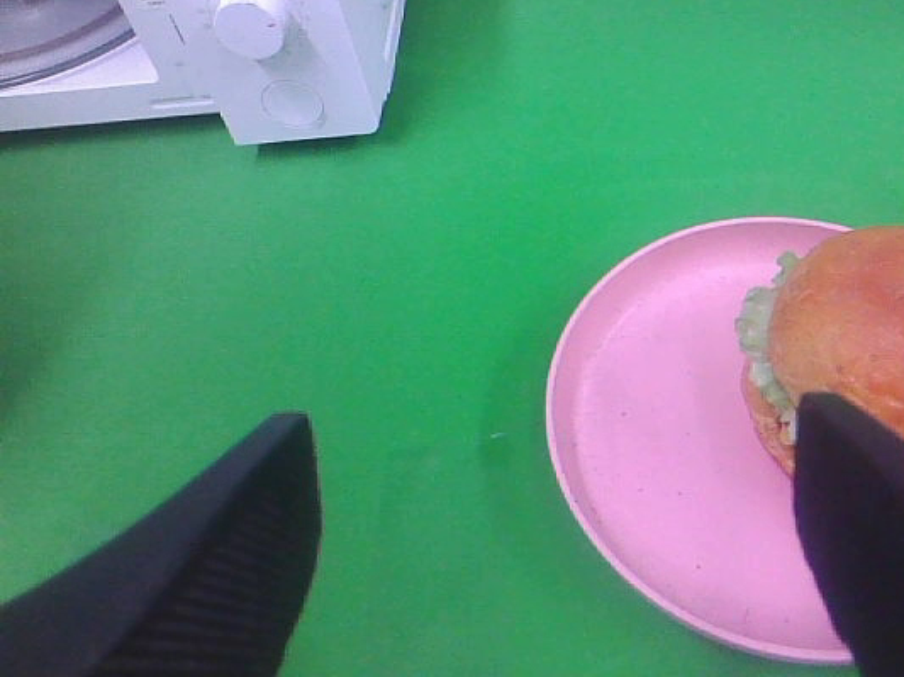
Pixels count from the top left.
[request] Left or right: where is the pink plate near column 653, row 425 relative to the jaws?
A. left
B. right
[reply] B
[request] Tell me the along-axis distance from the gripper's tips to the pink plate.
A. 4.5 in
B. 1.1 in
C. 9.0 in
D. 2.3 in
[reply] C
